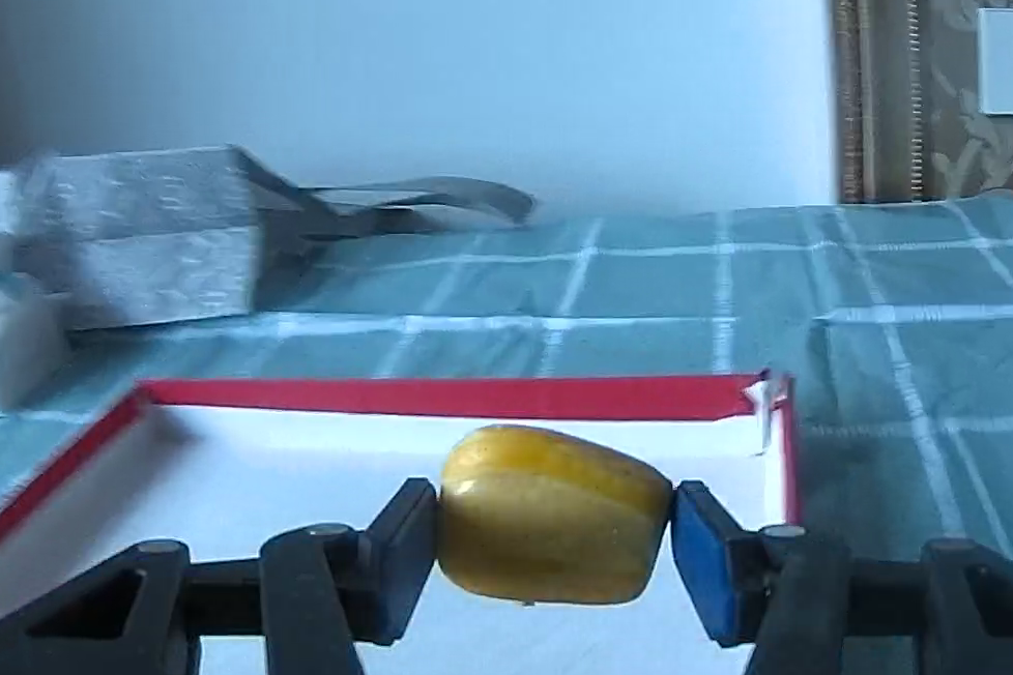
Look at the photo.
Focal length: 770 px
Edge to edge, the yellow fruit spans 39 mm.
